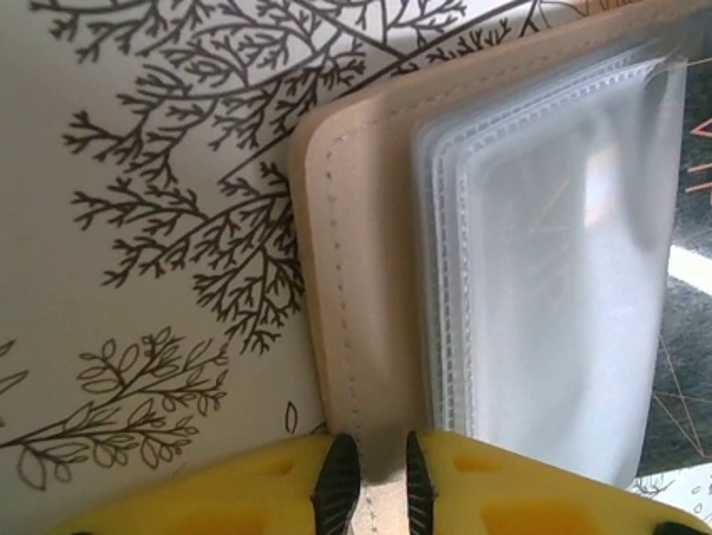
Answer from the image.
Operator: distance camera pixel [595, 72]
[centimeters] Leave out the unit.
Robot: 8.1
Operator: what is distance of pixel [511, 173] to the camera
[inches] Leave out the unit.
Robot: 3.1
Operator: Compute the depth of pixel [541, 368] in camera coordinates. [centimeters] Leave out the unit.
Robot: 9.7
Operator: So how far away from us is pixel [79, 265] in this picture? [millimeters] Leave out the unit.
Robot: 63
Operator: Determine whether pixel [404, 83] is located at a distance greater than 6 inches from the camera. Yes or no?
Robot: no
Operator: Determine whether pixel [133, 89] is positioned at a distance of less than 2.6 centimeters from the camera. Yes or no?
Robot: no
